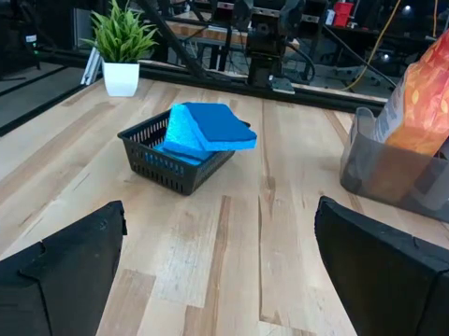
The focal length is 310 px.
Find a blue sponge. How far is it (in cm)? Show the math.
Location: (221, 132)
Endpoints: (190, 126), (248, 126)
Span in pixels = 248 - 190 = 58 px
Physical span ≈ 7.3 cm
Distance = focal length * physical span / span in pixels = 310 * 7.3 / 58 = 39.0 cm
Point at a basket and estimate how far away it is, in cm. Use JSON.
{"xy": [181, 176], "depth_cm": 34.7}
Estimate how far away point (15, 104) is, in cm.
258.3
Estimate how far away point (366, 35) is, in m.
3.691
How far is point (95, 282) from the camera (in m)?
0.082
